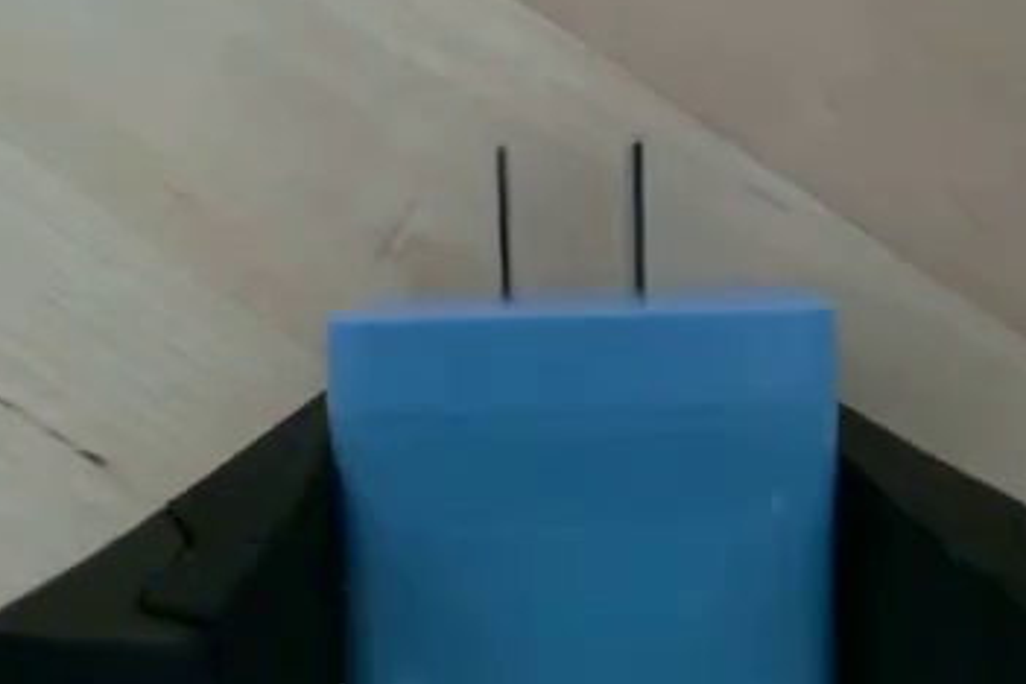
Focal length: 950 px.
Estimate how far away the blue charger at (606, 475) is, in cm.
7.9
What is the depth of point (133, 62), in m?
0.103
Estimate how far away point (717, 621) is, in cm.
7.7
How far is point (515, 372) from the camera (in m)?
0.078
